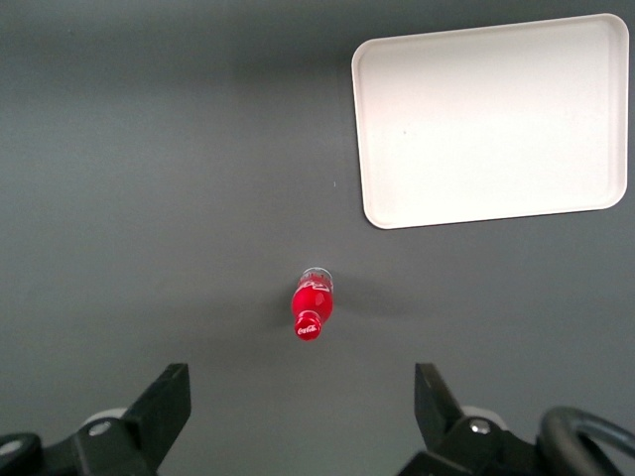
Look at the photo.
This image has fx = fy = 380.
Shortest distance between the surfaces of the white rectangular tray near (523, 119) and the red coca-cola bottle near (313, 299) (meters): 0.10 m
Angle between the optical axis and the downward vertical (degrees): 8 degrees
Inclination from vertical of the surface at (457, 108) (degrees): 90 degrees
